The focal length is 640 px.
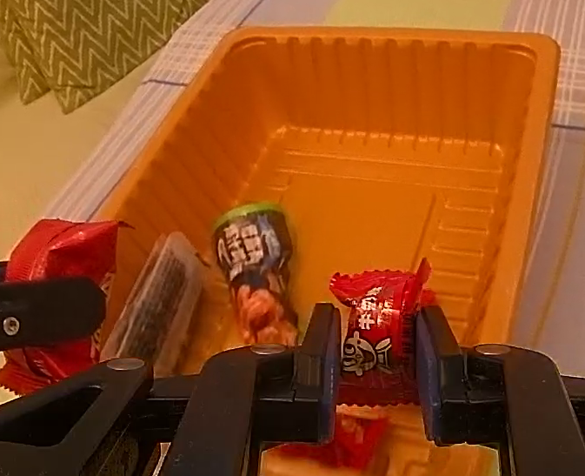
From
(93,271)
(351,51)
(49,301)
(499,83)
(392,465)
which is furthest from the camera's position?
(351,51)

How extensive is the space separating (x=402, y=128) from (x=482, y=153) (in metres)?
0.05

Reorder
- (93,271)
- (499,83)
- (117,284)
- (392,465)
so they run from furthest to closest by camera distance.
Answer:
1. (499,83)
2. (117,284)
3. (392,465)
4. (93,271)

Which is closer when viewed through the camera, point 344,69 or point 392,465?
point 392,465

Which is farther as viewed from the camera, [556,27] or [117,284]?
[556,27]

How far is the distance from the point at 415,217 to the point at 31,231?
0.721ft

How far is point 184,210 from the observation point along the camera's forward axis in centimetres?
36.9

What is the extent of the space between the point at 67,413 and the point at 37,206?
39.73 inches

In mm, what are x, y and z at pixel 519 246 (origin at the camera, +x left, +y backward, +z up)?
(-90, -251, -5)

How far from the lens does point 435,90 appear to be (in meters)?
0.37

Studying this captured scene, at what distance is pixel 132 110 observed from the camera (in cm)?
50.3

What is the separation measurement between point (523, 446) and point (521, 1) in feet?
1.55

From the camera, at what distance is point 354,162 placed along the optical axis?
1.310ft

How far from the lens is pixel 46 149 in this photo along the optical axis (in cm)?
111.0

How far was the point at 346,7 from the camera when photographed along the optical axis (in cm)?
52.2

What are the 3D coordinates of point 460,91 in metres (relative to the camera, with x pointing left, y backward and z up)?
(-0.098, -0.366, 0.085)

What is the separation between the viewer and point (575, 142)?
0.36 meters

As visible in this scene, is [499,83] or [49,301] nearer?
[49,301]

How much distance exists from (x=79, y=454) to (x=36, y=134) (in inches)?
46.88

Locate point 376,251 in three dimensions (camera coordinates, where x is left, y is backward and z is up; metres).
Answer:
(-0.045, -0.352, -0.007)

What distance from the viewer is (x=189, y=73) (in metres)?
0.52

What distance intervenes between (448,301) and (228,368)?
0.24 metres

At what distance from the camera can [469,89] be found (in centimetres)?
36.3
